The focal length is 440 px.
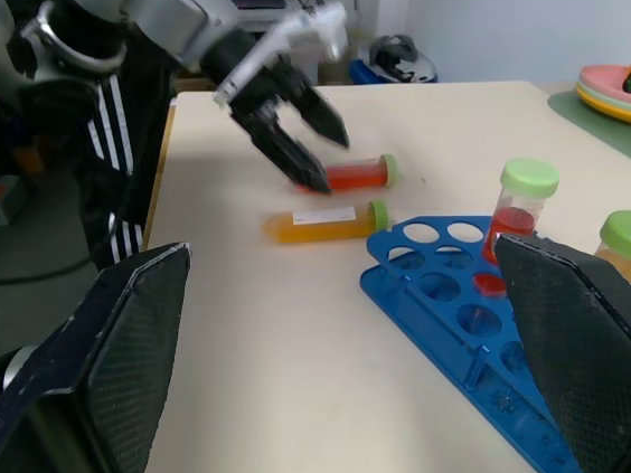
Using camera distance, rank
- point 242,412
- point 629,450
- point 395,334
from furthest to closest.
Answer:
point 395,334 > point 242,412 > point 629,450

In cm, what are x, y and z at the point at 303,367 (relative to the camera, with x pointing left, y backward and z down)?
(0.8, -29.2, 8.6)

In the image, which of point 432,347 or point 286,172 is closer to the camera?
point 432,347

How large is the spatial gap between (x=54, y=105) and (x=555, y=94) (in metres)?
0.716

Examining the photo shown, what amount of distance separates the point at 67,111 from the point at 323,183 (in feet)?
0.768

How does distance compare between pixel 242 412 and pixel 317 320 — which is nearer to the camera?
pixel 242 412

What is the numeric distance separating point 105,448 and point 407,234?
36.0 centimetres

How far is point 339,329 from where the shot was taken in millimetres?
318

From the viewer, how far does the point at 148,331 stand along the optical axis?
74mm

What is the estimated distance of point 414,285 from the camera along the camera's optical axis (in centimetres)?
29.4

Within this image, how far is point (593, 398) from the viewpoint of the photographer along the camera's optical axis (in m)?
0.070

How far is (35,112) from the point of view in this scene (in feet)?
1.187

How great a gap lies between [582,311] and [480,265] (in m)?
0.252

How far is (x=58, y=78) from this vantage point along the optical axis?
355 millimetres

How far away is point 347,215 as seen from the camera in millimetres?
380

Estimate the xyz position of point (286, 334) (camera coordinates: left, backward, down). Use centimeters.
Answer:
(2.0, -31.2, 6.9)

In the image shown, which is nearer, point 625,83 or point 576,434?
point 576,434

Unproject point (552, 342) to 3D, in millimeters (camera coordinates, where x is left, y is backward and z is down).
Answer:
(-42, -80, 19)

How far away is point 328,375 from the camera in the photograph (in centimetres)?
28.8

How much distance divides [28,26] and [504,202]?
0.384m

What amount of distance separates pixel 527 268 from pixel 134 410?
0.076m

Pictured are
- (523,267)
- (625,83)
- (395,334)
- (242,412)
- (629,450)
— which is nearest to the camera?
(629,450)

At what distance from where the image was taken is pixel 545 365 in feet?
0.269
